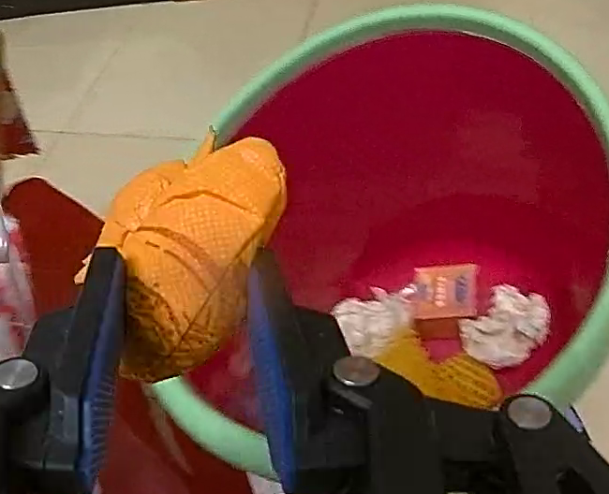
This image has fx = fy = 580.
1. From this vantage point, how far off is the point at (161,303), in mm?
around 115 millimeters
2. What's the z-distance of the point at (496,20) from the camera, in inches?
around 10.6 inches
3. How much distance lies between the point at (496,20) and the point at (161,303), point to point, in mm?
around 237 millimeters
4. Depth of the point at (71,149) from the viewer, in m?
around 1.171 meters
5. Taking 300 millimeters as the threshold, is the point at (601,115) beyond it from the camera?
no
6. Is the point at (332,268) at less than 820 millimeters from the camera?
yes
